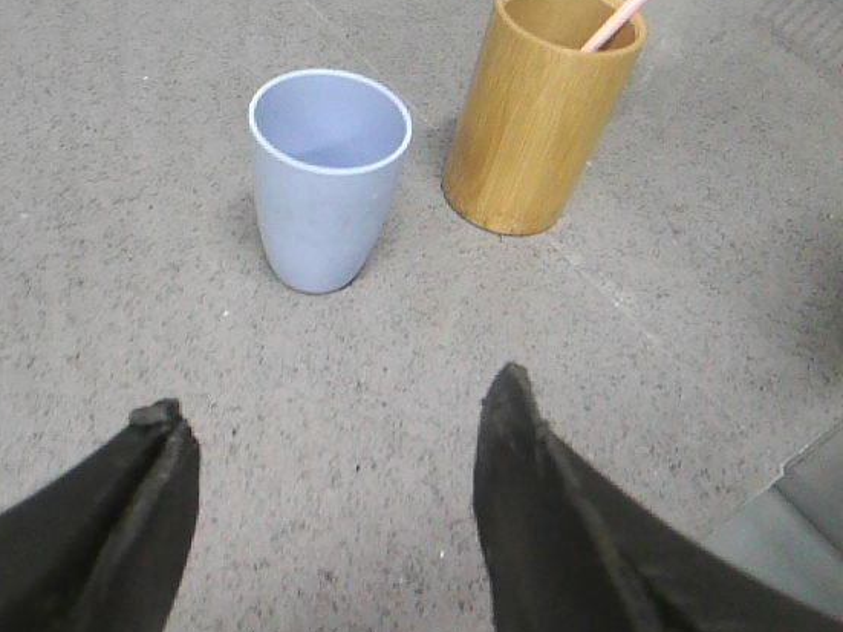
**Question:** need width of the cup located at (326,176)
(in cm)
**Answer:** 6.9 cm.

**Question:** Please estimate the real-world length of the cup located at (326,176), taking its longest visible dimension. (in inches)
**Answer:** 4.7 in.

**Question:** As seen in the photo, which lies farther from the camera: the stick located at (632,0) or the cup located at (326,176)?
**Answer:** The stick.

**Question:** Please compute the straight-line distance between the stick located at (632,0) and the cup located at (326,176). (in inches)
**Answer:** 8.0 in.

